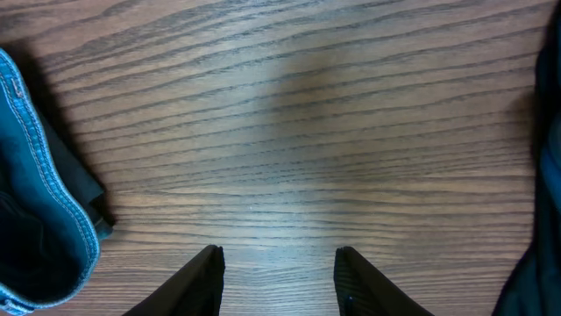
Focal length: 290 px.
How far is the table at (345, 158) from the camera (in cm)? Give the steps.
Real size ≈ 29.1 cm
Endpoints: (84, 158), (531, 158)
Size in the image = 531 - 84 = 447 px
Distance from the camera = focal length × real size / size in the image = 290 × 29.1 / 447 = 18.9 cm
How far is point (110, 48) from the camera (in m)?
0.167
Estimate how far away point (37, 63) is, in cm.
17.4
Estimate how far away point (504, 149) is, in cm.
17.3
